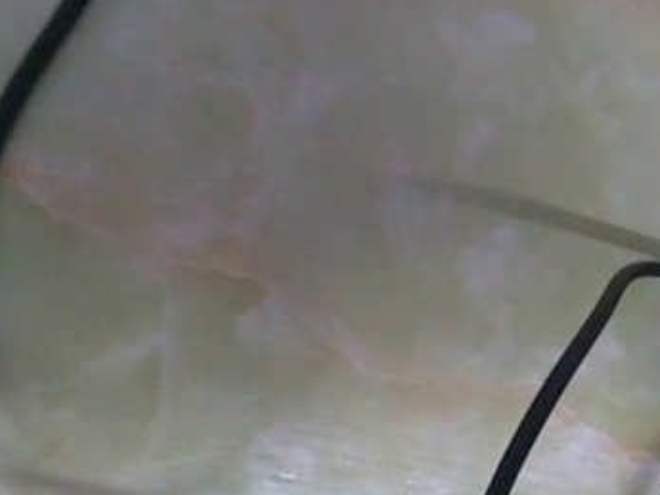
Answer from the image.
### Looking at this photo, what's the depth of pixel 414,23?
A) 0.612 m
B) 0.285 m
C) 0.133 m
C

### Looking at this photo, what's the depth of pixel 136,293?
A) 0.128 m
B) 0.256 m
A

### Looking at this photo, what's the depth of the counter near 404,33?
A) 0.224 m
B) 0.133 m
B

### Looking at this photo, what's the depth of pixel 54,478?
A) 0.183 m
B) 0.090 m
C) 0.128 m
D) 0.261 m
C

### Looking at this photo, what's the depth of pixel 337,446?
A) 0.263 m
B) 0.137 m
B

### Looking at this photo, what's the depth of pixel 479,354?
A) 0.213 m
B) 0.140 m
B

